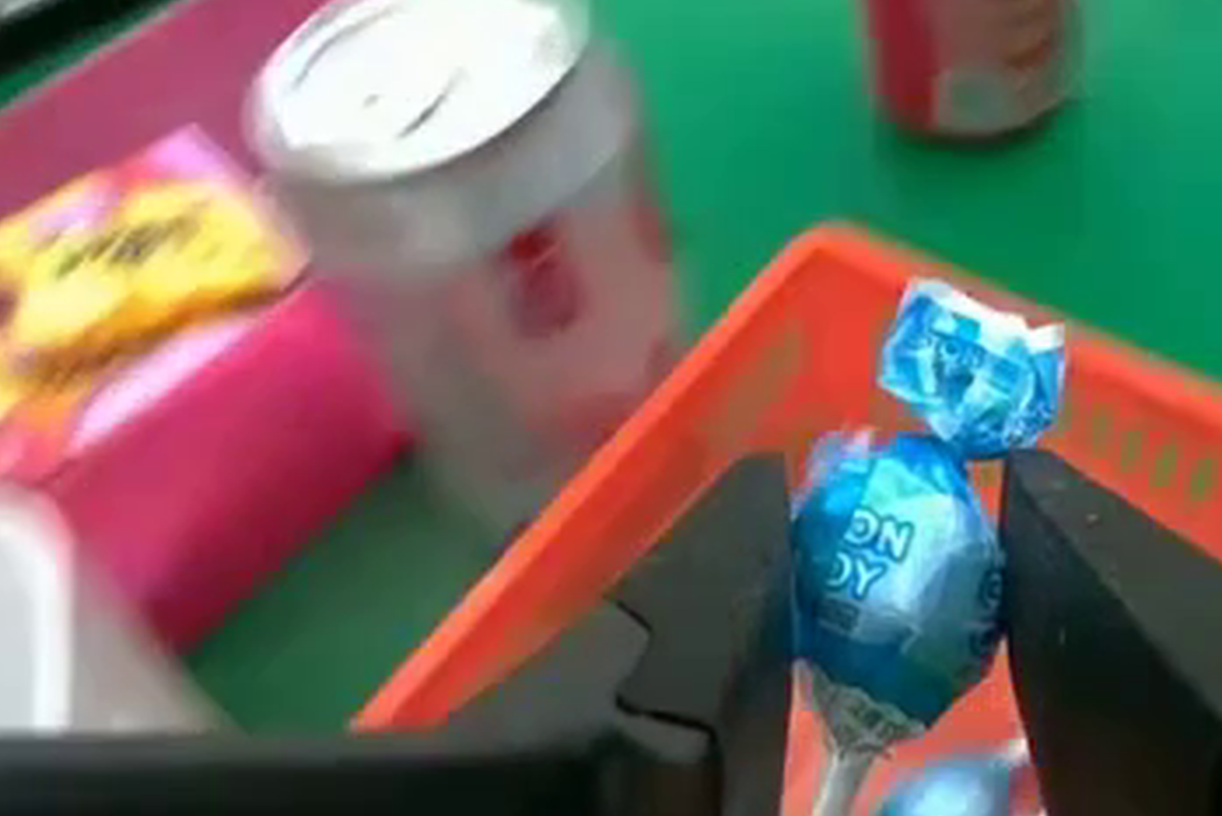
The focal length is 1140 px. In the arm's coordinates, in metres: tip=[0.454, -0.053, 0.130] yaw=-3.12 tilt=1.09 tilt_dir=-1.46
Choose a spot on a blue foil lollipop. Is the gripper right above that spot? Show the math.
Blue foil lollipop: pixel (898, 555)
Going straight down, the gripper lands at: (880, 528)
Error right in the image ≈ 0.001 m
Error up in the image ≈ -0.008 m
Image right, in the arm's axes = (cos(yaw), sin(yaw)) = (cos(-3.12), sin(-3.12)) = (-1.000, -0.022)
Image up, in the arm's axes = (-sin(yaw), cos(yaw)) = (0.022, -1.000)
Move = error right × image right + error up × image up = 0.001 × (-1.000, -0.022) + (-0.008) × (0.022, -1.000) = (-0.001, 0.008) m
New position = tip + move = (0.454, -0.053) + (-0.001, 0.008) = (0.453, -0.045) m
Length of the move = √((-0.001)² + 0.008²) = 0.008 m
Lined up (within 0.02 m)? 0.008 < 0.02, so yes
